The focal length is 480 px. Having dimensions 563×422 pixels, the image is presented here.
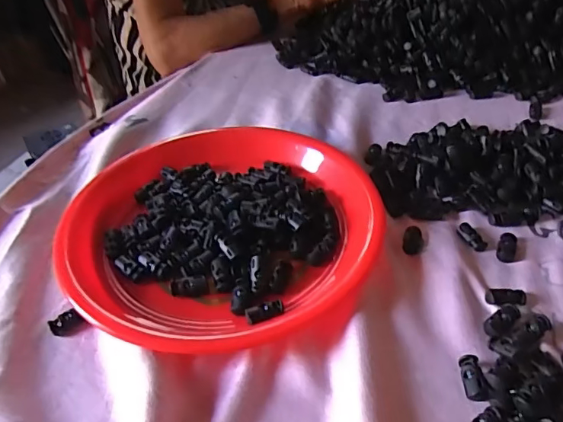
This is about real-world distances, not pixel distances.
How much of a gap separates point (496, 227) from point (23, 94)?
1609 millimetres

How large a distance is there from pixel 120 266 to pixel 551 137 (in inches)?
15.83

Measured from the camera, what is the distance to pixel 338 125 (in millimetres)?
535

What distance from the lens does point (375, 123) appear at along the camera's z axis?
540 millimetres

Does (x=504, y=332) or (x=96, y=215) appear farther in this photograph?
(x=96, y=215)

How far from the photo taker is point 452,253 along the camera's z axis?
1.243ft

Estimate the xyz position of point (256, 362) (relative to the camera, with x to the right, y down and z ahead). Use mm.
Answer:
(-17, 101, 319)

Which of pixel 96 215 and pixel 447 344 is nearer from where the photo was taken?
pixel 447 344

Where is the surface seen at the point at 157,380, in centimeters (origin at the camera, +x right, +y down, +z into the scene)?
(-7.6, 10.4, 29.7)

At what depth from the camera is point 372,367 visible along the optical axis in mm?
301

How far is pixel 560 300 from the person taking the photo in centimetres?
34.8

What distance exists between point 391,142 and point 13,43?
4.874ft

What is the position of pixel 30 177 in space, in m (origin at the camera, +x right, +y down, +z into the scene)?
(-0.238, -0.032, 0.467)

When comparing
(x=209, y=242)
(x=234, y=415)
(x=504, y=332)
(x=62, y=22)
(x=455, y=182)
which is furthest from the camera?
(x=62, y=22)

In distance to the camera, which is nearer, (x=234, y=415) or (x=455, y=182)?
(x=234, y=415)

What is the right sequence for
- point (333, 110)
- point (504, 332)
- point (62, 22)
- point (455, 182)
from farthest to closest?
point (62, 22), point (333, 110), point (455, 182), point (504, 332)

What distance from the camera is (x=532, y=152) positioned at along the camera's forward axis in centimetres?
44.0

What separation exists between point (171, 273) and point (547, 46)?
547 millimetres

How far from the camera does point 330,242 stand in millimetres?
393

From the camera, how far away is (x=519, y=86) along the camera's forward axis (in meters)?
0.583

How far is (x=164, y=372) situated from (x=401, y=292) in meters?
0.176

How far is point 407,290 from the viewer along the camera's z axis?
0.358 metres

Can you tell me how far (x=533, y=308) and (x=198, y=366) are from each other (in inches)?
9.54
